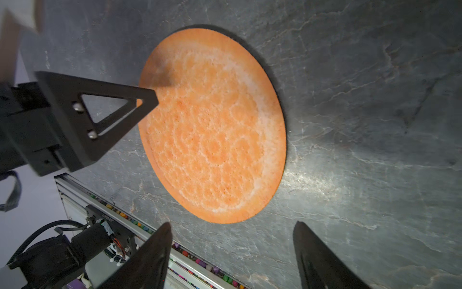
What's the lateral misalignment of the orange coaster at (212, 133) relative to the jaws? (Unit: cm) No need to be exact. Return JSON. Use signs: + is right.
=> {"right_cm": -2}
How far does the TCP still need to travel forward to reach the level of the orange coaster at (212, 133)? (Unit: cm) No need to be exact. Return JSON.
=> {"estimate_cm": 10}
